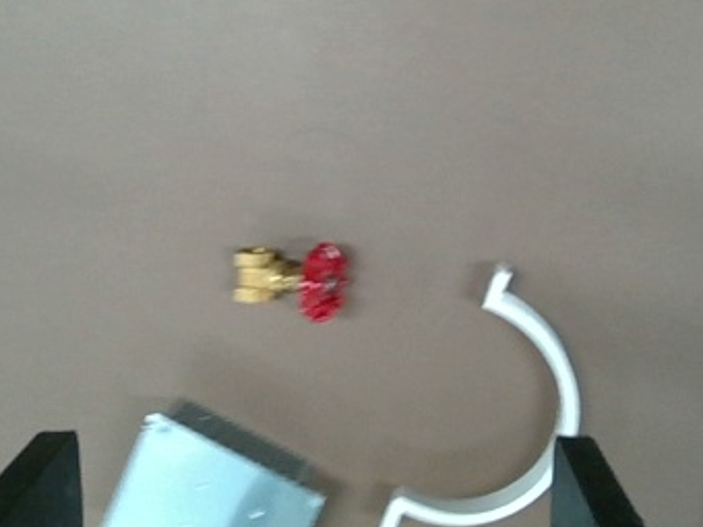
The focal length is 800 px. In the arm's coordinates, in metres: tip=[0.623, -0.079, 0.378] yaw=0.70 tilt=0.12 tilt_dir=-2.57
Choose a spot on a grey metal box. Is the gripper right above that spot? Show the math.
Grey metal box: pixel (211, 507)
Spot straight below the gripper: (422, 227)
Offset right in the image: about -0.143 m
Offset up in the image: about -0.188 m
Image right, in the arm's axes = (cos(yaw), sin(yaw)) = (cos(0.70), sin(0.70)) = (0.765, 0.644)
Image up, in the arm's axes = (-sin(yaw), cos(yaw)) = (-0.644, 0.765)
Move = offset right * image right + offset up * image up = -0.143 * (0.765, 0.644) + (-0.188) * (-0.644, 0.765) = (0.012, -0.236) m
New position = tip + move = (0.623, -0.079) + (0.012, -0.236) = (0.635, -0.315) m
Distance to move = sqrt(0.012^2 + (-0.236)^2) = 0.236 m
Lined up (within 0.02 m)? 0.236 >= 0.02, so no
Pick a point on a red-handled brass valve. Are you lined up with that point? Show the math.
Red-handled brass valve: pixel (294, 280)
Spot straight below the gripper: (422, 227)
Offset right in the image: about -0.083 m
Offset up in the image: about -0.032 m
Image right, in the arm's axes = (cos(yaw), sin(yaw)) = (cos(0.70), sin(0.70)) = (0.765, 0.644)
Image up, in the arm's axes = (-sin(yaw), cos(yaw)) = (-0.644, 0.765)
Move = offset right * image right + offset up * image up = -0.083 * (0.765, 0.644) + (-0.032) * (-0.644, 0.765) = (-0.043, -0.078) m
New position = tip + move = (0.623, -0.079) + (-0.043, -0.078) = (0.580, -0.157) m
Distance to move = sqrt((-0.043)^2 + (-0.078)^2) = 0.089 m
Lined up (within 0.02 m)? 0.089 >= 0.02, so no
